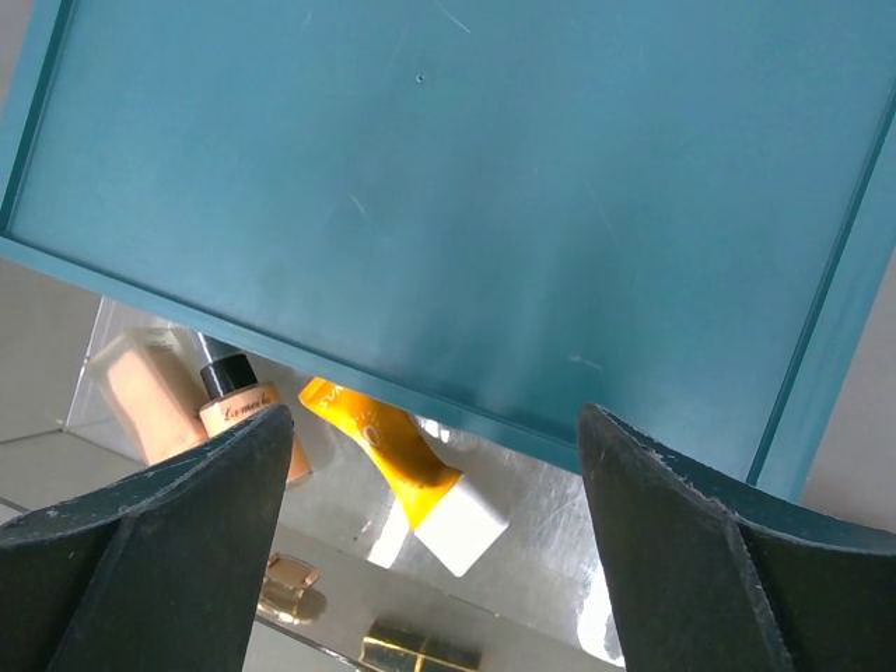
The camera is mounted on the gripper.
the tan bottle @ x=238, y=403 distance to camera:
251 mm.
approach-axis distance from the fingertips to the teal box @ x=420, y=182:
89 mm.
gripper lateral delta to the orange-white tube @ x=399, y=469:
Left: 17 mm.
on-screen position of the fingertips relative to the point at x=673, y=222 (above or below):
Below.
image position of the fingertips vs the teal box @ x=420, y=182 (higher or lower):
Lower.
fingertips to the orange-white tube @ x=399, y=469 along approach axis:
29 mm.
